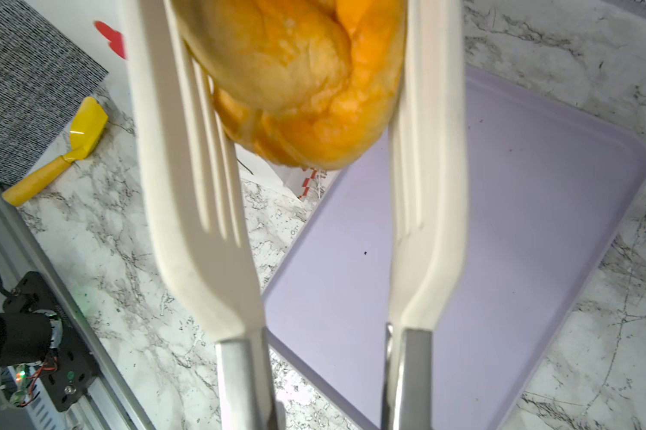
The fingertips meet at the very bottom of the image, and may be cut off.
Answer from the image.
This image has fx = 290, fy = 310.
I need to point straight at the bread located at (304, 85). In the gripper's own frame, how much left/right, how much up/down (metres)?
0.008 metres to the left / 0.090 metres up.
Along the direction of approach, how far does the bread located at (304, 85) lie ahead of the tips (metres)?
Approx. 0.017 metres.
